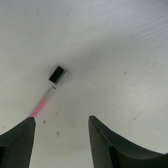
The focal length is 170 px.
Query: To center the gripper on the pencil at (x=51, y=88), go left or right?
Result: left
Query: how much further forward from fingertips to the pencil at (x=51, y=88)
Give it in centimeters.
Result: approx. 7.6 cm
